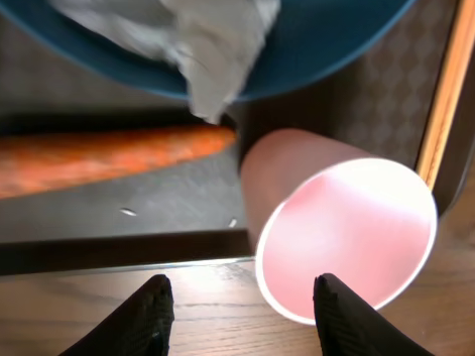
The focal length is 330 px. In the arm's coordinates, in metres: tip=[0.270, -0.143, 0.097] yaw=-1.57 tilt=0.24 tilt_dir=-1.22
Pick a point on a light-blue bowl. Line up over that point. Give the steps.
Light-blue bowl: at (332, 23)
Spot straight below the gripper: (200, 167)
Offset right in the picture ≈ 0.058 m
Offset up in the picture ≈ 0.077 m
Picture right, in the arm's axes = (cos(yaw), sin(yaw)) = (cos(-1.57), sin(-1.57)) = (0.001, -1.000)
Picture up, in the arm's axes = (-sin(yaw), cos(yaw)) = (1.000, 0.001)
Move = offset right * picture right + offset up * picture up = 0.058 * (0.001, -1.000) + 0.077 * (1.000, 0.001) = (0.077, -0.058) m
Target = tip + move = (0.270, -0.143) + (0.077, -0.058) = (0.347, -0.201) m
Length of the move = sqrt(0.077^2 + (-0.058)^2) = 0.096 m
Lined up to begin with (within 0.02 m)? 0.096 >= 0.02, so no
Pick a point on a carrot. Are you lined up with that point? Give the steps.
Carrot: at (15, 165)
Spot straight below the gripper: (200, 167)
Offset right in the picture ≈ -0.084 m
Offset up in the picture ≈ 0.016 m
Picture right, in the arm's axes = (cos(yaw), sin(yaw)) = (cos(-1.57), sin(-1.57)) = (0.001, -1.000)
Picture up, in the arm's axes = (-sin(yaw), cos(yaw)) = (1.000, 0.001)
Move = offset right * picture right + offset up * picture up = -0.084 * (0.001, -1.000) + 0.016 * (1.000, 0.001) = (0.016, 0.084) m
Target = tip + move = (0.270, -0.143) + (0.016, 0.084) = (0.286, -0.059) m
Length of the move = sqrt(0.016^2 + 0.084^2) = 0.086 m
Lined up (within 0.02 m)? 0.086 >= 0.02, so no
